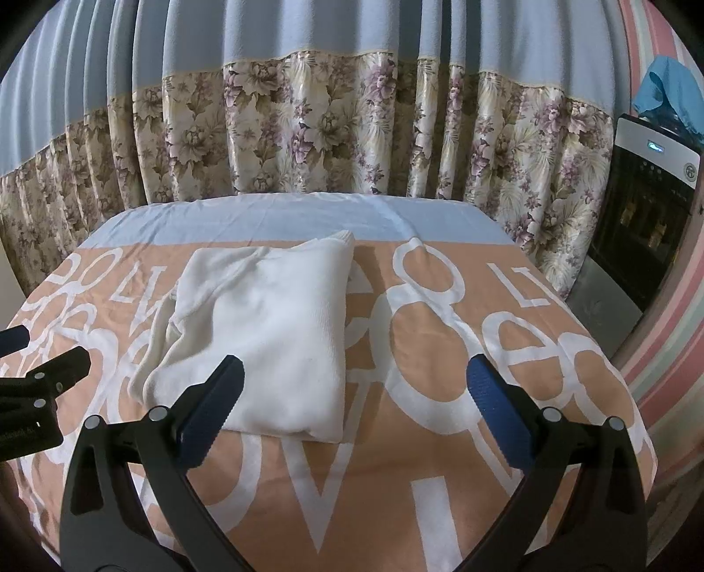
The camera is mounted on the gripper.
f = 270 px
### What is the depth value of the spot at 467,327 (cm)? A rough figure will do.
29 centimeters

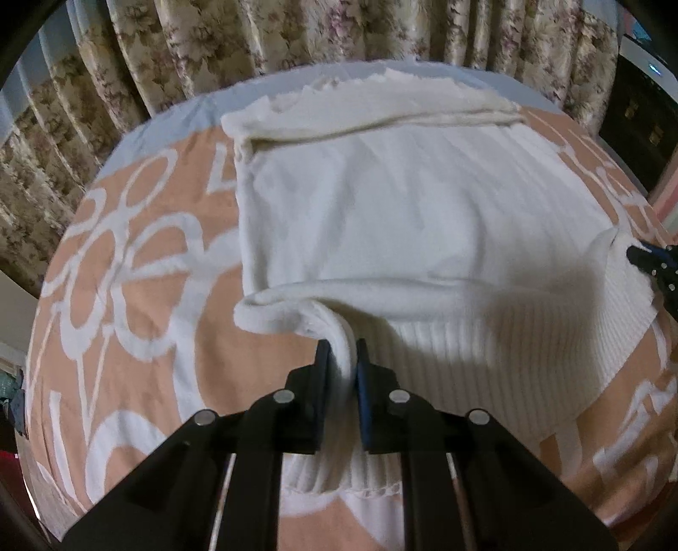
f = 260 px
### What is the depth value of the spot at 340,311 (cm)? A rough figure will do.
14 centimeters

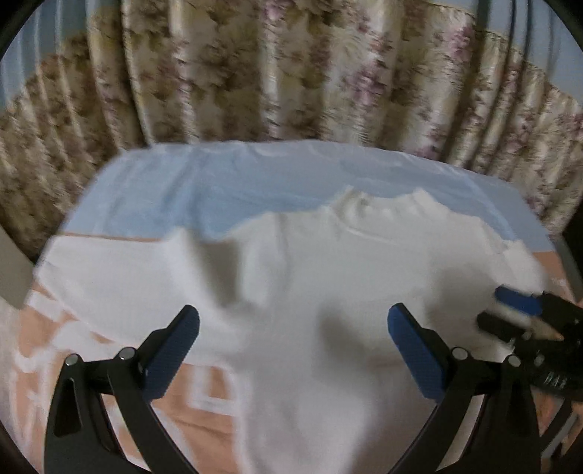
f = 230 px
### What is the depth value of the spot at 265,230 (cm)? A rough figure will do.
25 centimeters

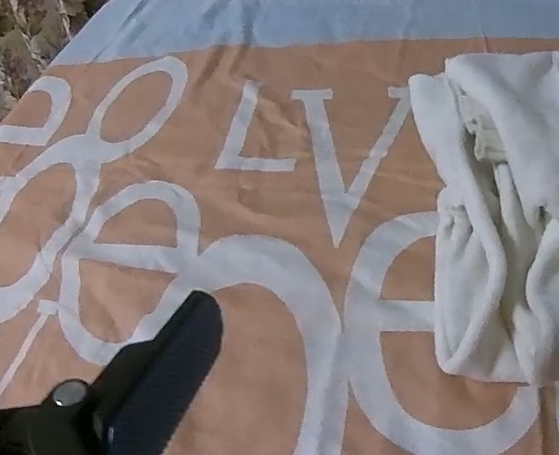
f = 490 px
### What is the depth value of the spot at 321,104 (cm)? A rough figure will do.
38 centimeters

